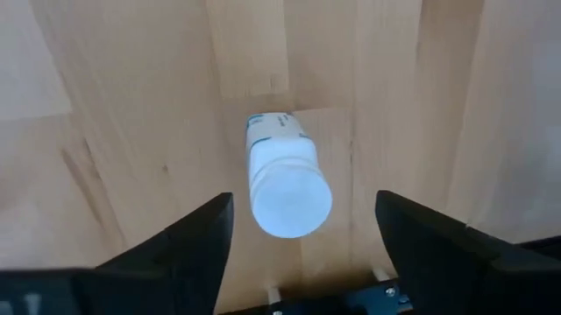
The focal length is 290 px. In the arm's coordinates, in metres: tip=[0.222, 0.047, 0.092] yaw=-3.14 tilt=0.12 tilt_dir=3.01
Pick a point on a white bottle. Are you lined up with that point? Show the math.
White bottle: pixel (289, 187)
Going straight down, the gripper lands at: (297, 178)
Gap right in the picture: about -0.003 m
Gap up in the picture: about -0.004 m
Picture right, in the arm's axes = (cos(yaw), sin(yaw)) = (cos(-3.14), sin(-3.14)) = (-1.000, -0.002)
Picture up, in the arm's axes = (-sin(yaw), cos(yaw)) = (0.002, -1.000)
Move = gap right * picture right + gap up * picture up = -0.003 * (-1.000, -0.002) + (-0.004) * (0.002, -1.000) = (0.003, 0.004) m
New position = tip + move = (0.222, 0.047) + (0.003, 0.004) = (0.225, 0.051) m
Length of the move = sqrt(0.003^2 + 0.004^2) = 0.005 m
Lined up (within 0.02 m)? 0.005 < 0.02, so yes
